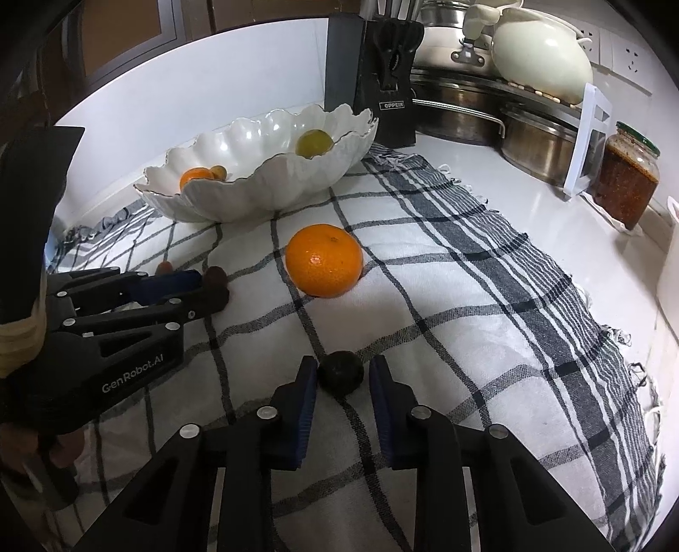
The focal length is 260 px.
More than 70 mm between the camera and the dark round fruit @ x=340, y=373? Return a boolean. True
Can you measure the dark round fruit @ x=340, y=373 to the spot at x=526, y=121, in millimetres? The Euclidean distance from the dark round fruit @ x=340, y=373 to the spot at x=526, y=121 measures 376 mm.
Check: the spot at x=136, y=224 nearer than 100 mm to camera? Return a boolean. False
